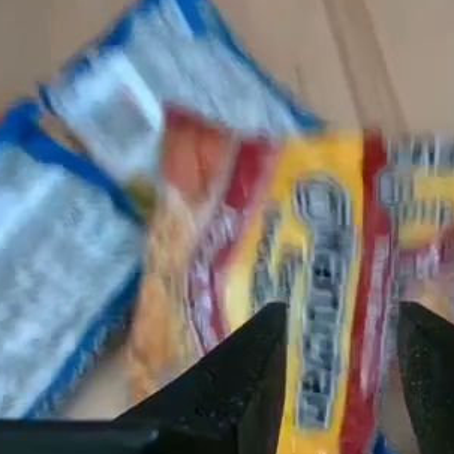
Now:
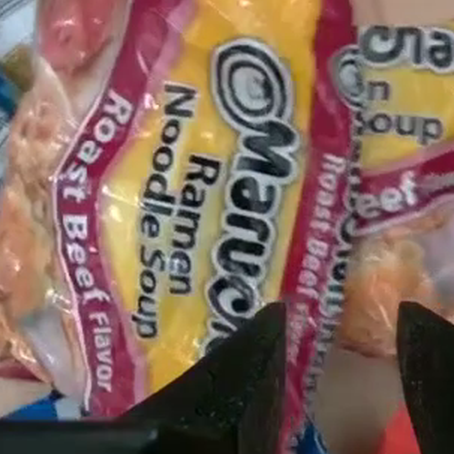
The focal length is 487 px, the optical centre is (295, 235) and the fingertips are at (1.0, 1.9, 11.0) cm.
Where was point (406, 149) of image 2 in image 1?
[431, 227]
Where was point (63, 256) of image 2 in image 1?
[195, 322]
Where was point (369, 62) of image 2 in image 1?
[397, 165]
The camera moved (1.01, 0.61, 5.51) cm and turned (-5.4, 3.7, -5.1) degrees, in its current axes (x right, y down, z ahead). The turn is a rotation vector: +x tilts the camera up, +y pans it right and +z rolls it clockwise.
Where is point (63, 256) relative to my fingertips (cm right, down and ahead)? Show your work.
Same point in image 1: (195, 322)
Lens distortion: small
Corrected for the turn = (195, 322) rotated by (5.4, -3.7, 5.1) degrees = (158, 266)
Shift in x = 158 - 63 = 95 px
Pixels from centre = 158 - 295 = -137 px
Depth = (focal length × move right - pixels from centre × move ahead) / shift = (487 × 1.01 - (-137) × 5.51) / 95 = (491.87 - (-754.87)) / 95 = 1246.74 / 95 = 13.1 cm
Right of the camera = (x - centre x) × depth / focal length = (63 - 295) × 13.1 / 487 = -6.2 cm
Down from the camera = (y - centre y) × depth / focal length = (256 - 235) × 13.1 / 487 = 0.6 cm
From the fingertips = (right, down, depth) - fingertips = (-6.2, 0.6, 13.1) - (1.0, 1.9, 11.0) = (-7.2, -1.3, 2.1) cm
Between the fingers? no
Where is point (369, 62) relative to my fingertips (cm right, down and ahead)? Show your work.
Same point in image 1: (397, 165)
Lens distortion: small
Corrected for the turn = (397, 165) rotated by (5.4, -3.7, 5.1) degrees = (374, 127)
Shift in y = 127 - 62 = 65 px
Pixels from centre = 127 - 235 = -108 px
Depth = (focal length × move down - pixels from centre × move ahead) / shift = (487 × 0.61 - (-108) × 5.51) / 65 = (297.07 - (-595.08)) / 65 = 892.15 / 65 = 13.7 cm
Right of the camera = (x - centre x) × depth / focal length = (369 - 295) × 13.7 / 487 = 2.1 cm
Down from the camera = (y - centre y) × depth / focal length = (62 - 235) × 13.7 / 487 = -4.9 cm
From the fingertips = (right, down, depth) - fingertips = (2.1, -4.9, 13.7) - (1.0, 1.9, 11.0) = (1.1, -6.8, 2.7) cm
Between the fingers? no
